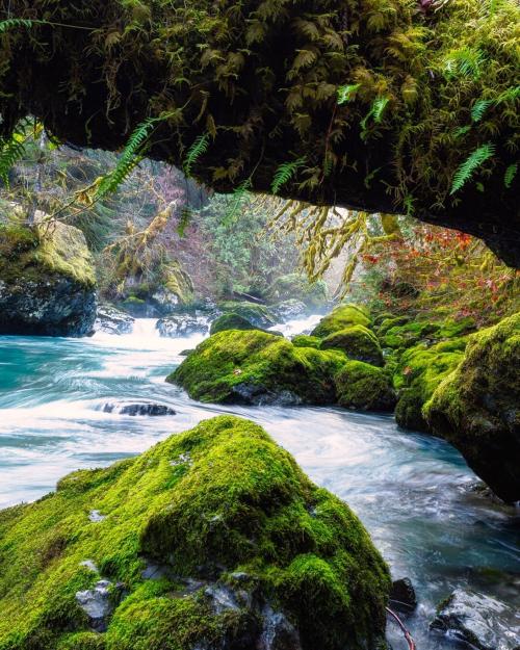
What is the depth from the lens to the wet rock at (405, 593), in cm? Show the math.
Edge pixels: (403, 578), (403, 613)
Real span across the line of sight ≈ 25.0 cm
Span in the image = 613 - 578 = 35 px
Focal length ≈ 490 px
Depth = focal length * real span / span in the image = 490 * 25.0 / 35 = 350.0 cm
